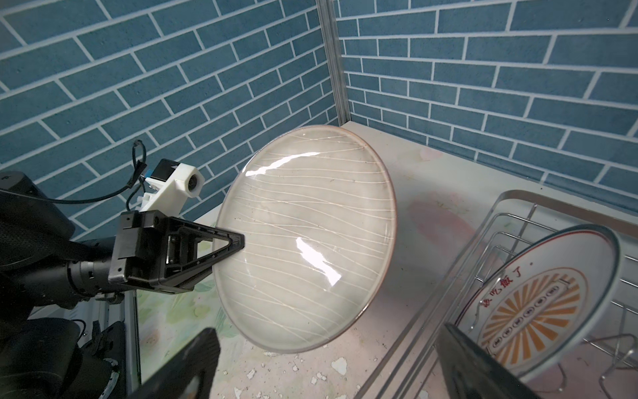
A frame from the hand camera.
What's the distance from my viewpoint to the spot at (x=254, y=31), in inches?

I'd say 21.2 inches.

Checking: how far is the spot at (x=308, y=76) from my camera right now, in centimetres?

67.1 centimetres from the camera.

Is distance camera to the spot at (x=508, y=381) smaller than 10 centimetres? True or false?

True

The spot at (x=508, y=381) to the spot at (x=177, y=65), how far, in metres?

The distance is about 0.647 metres.

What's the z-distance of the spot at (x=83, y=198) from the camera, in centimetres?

That's 47.5 centimetres.

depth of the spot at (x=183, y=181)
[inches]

Somewhere near 9.8 inches.

